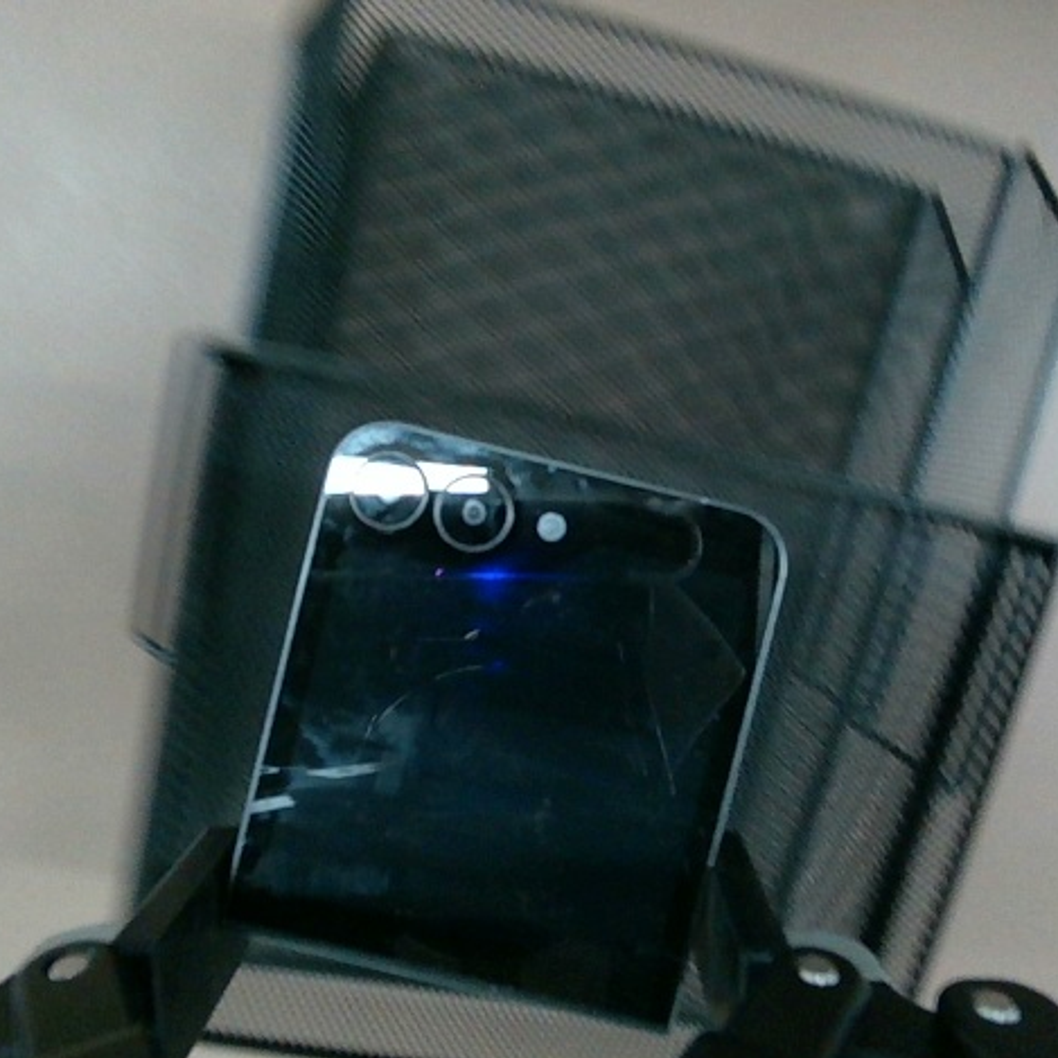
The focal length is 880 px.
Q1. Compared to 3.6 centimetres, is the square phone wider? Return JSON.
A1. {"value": true}

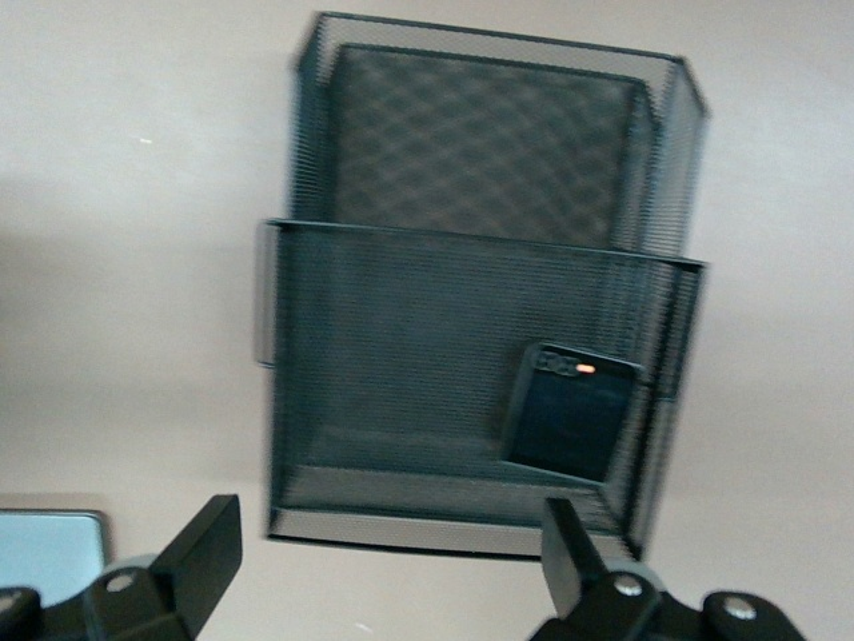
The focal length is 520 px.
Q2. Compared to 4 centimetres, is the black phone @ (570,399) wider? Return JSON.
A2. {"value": true}

